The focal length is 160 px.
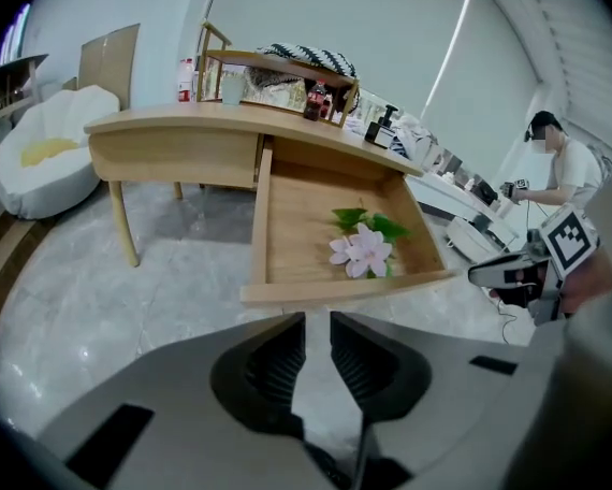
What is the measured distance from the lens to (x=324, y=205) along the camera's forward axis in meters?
0.317

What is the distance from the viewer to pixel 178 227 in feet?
1.917

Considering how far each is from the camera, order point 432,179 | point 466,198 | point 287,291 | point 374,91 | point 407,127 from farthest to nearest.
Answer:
point 466,198
point 432,179
point 407,127
point 374,91
point 287,291

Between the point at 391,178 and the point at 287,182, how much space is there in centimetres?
28.5

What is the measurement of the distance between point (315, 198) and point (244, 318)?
38.0 centimetres

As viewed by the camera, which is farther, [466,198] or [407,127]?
[466,198]

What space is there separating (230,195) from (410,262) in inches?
33.46

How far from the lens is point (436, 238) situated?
1.144m

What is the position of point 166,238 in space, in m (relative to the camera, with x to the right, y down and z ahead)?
(-0.545, -0.020, 0.535)

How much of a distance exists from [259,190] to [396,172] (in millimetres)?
365

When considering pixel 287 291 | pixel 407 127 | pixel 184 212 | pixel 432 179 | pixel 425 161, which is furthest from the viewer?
pixel 432 179

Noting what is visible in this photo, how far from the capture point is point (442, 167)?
4.499 ft

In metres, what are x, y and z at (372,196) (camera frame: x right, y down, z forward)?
(0.169, -0.125, 0.385)

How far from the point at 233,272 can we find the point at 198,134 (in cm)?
41.8

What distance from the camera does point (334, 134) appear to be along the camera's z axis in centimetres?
31.7

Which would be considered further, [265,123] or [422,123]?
[422,123]

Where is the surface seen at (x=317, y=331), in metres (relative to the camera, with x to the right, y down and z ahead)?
(0.031, 0.259, 0.456)

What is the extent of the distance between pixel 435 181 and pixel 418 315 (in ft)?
4.252

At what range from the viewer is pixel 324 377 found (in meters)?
0.373

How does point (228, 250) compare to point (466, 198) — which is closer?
point (228, 250)

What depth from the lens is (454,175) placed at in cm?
139.9

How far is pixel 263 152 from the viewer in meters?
0.247

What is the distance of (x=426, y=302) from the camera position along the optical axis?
632 millimetres
